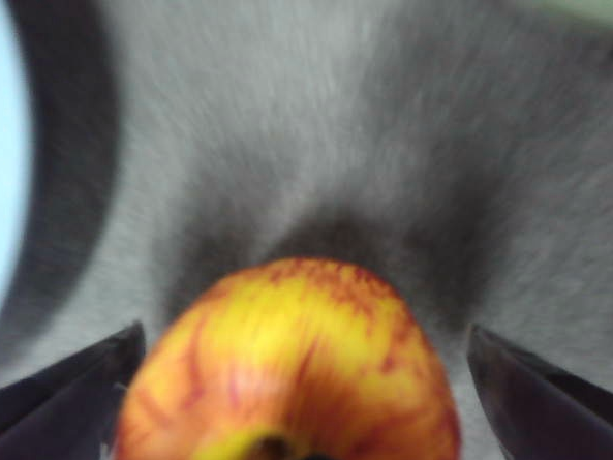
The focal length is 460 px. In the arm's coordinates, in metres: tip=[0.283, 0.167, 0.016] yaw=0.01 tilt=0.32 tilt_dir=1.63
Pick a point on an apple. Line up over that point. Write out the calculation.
Apple: pixel (292, 384)
Spot straight below the gripper: (308, 336)
Error right in the image ≈ -0.002 m
Error up in the image ≈ 0.006 m (measured parallel to the ground, though from here the point appears below the landing spot)
Image right, in the arm's axes = (cos(yaw), sin(yaw)) = (cos(0.01), sin(0.01)) = (1.000, 0.010)
Image up, in the arm's axes = (-sin(yaw), cos(yaw)) = (-0.010, 1.000)
Move = error right × image right + error up × image up = -0.002 × (1.000, 0.010) + 0.006 × (-0.010, 1.000) = (-0.002, 0.006) m
Target = tip + move = (0.283, 0.167) + (-0.002, 0.006) = (0.281, 0.173) m
Length of the move = √((-0.002)² + 0.006²) = 0.006 m
Already lined up (within 0.02 m)? 0.006 < 0.02, so yes
